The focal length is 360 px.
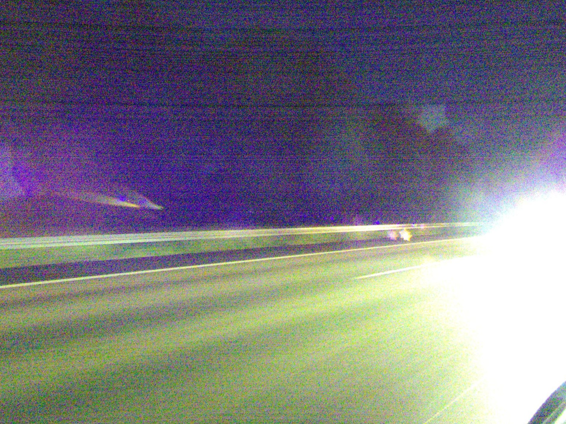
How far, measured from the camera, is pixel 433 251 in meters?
14.0

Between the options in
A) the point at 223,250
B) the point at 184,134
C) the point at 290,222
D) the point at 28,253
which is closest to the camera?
the point at 28,253

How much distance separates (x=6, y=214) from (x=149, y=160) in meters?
13.3

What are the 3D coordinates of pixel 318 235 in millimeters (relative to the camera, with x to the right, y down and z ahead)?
(1813, 1168, 18645)

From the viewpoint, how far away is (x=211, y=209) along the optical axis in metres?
23.4

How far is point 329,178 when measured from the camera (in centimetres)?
3336

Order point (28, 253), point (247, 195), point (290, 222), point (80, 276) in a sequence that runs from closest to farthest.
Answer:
point (80, 276)
point (28, 253)
point (247, 195)
point (290, 222)

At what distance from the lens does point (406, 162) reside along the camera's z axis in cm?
3113

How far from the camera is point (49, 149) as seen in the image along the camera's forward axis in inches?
653

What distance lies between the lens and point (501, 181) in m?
70.0

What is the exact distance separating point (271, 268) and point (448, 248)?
9.18 meters

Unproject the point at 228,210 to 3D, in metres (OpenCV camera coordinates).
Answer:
(-3.66, -0.11, 24.17)

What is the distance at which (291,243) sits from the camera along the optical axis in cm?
1697

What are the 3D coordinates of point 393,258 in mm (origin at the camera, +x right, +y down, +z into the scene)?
(3528, 1434, 11761)

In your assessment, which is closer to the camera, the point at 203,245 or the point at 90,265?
the point at 90,265

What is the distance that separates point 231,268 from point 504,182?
241 feet

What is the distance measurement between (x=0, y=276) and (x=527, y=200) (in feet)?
206

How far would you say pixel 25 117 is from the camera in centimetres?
1464

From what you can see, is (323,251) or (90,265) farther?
(323,251)

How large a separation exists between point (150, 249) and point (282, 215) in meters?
12.1

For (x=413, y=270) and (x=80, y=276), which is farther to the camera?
(x=413, y=270)

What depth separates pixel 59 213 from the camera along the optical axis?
15.9 m

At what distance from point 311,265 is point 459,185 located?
37.0m
